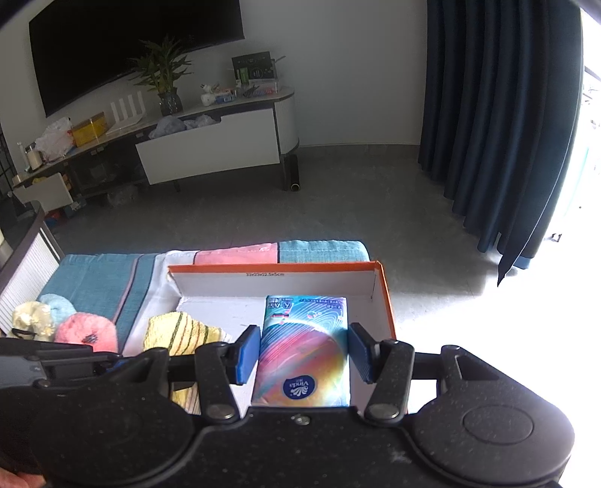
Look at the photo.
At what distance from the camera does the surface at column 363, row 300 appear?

The z-distance from the camera to the surface at column 363, row 300 is 0.281m.

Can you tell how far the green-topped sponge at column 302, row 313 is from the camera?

I can't spot any green-topped sponge.

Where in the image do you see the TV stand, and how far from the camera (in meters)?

column 210, row 146, 0.998m

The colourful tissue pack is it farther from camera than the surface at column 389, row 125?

Nope

